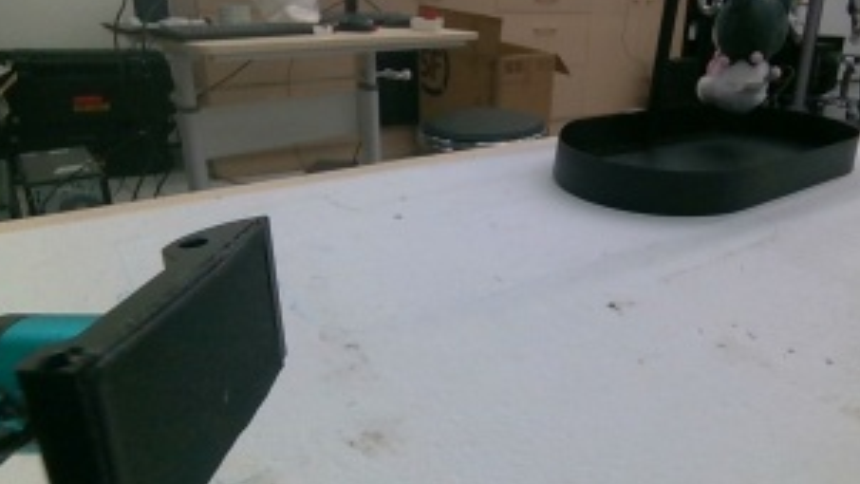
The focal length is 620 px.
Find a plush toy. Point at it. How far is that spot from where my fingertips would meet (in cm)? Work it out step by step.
Where the fingertips would meet: pixel (566, 251), depth ≈ 11.4 cm
Plush toy: pixel (753, 15), depth ≈ 52.8 cm
Ahead = object depth − fingertip depth = 52.8 − 11.4 = 41.4 cm
Right of the fingertips ≈ 19.6 cm
Down from the fingertips ≈ -17.4 cm
Distance = √(ahead² + right² + down²) = √(41.4² + 19.6² + (-17.4)²) = 49.0 cm
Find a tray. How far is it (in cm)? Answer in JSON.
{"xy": [673, 143], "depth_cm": 56.2}
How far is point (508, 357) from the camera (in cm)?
23.7
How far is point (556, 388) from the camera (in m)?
0.219
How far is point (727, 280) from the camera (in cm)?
30.5
